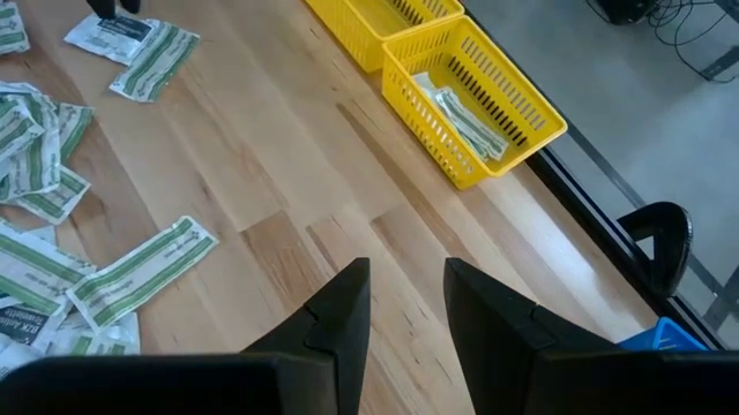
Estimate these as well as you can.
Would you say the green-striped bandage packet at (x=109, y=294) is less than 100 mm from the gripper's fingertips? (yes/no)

No.

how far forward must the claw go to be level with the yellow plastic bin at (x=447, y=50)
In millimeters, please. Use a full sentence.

To be level with the yellow plastic bin at (x=447, y=50), the gripper must still advance 323 mm.

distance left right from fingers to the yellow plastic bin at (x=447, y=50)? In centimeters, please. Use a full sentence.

In the left-right direction, the yellow plastic bin at (x=447, y=50) is displaced from the claw by 6.2 cm to the right.

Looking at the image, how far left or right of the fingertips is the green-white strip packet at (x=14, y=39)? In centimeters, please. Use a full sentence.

For the fingers to line up with the green-white strip packet at (x=14, y=39), the hand should shift 28.5 cm to the left.

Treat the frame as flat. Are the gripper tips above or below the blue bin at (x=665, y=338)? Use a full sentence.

In the frame, the gripper tips are above the blue bin at (x=665, y=338).

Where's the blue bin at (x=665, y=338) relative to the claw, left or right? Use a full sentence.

The side of the gripper that the blue bin at (x=665, y=338) is on is the right.

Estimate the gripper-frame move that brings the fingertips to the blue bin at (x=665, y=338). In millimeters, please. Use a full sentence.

The fingertips will meet the blue bin at (x=665, y=338) after a gripper-frame move of 207 mm to the right, 135 mm down and 132 mm forward.

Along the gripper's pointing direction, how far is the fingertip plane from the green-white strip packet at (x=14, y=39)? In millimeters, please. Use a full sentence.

Measured along the approach axis, the fingertips are short of the green-white strip packet at (x=14, y=39) by 212 mm.

